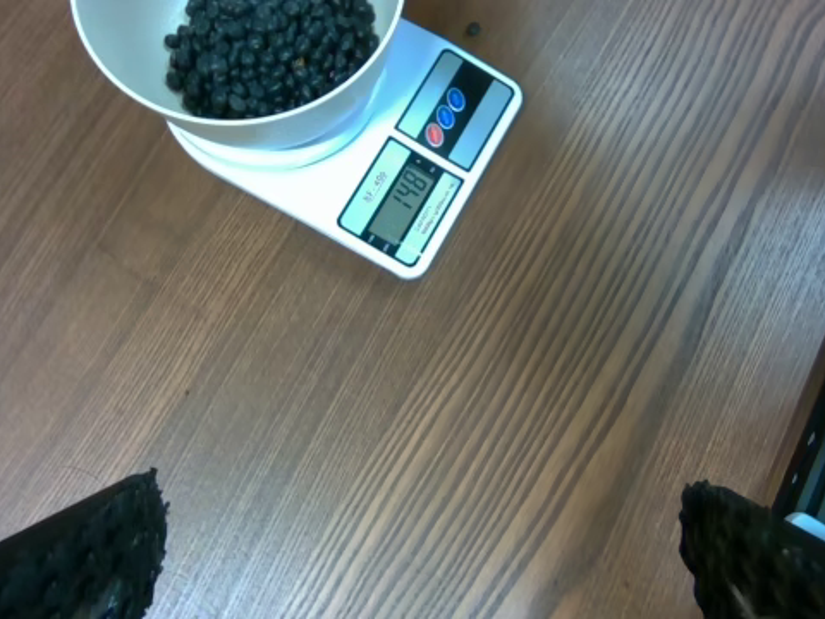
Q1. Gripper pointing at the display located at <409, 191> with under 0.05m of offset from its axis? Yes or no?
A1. Yes.

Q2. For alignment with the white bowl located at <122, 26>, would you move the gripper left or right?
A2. Left.

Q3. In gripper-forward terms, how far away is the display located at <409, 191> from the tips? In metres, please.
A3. Approx. 0.278m.

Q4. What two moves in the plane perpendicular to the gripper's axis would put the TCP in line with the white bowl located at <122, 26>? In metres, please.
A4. Left by 0.168m and up by 0.079m.

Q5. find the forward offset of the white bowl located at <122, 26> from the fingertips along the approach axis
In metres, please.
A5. Approx. 0.261m.

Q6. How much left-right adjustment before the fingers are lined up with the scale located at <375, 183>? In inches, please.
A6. Left by 1.5in.

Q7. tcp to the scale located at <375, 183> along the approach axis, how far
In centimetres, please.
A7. Approx. 27.5cm.

